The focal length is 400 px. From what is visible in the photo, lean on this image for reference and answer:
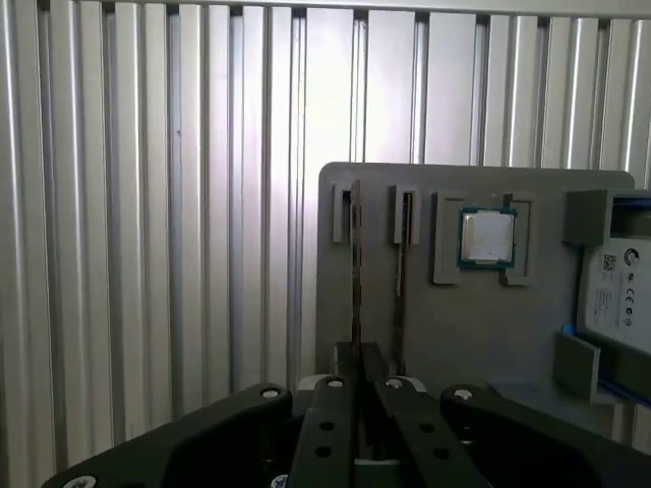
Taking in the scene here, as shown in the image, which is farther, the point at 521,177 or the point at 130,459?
the point at 521,177

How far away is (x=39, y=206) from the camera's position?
0.256 m

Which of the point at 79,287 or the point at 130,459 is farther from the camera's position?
the point at 79,287

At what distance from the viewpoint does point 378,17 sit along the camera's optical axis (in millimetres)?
250

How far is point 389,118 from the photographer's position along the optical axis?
0.837 ft

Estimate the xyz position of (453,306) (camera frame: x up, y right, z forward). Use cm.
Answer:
(-3.7, 8.2, 25.9)

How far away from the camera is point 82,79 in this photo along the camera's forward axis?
9.83 inches

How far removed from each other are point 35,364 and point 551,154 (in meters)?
0.368

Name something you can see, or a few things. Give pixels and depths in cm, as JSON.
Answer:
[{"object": "grey parts holder", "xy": [478, 337], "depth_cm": 26.1}, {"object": "processor chip", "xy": [487, 237], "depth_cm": 24.5}]

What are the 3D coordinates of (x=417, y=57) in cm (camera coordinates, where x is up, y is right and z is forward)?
(12.1, 5.8, 25.2)

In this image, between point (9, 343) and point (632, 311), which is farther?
point (9, 343)

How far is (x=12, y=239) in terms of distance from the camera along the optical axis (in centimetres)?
25.7

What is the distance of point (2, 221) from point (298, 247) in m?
0.191

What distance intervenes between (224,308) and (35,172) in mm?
148

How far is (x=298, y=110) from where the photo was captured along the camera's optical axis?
9.99 inches

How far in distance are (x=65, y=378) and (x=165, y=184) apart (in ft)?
0.483

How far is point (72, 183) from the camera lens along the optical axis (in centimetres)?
25.5

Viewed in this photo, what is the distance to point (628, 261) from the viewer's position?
0.712 ft
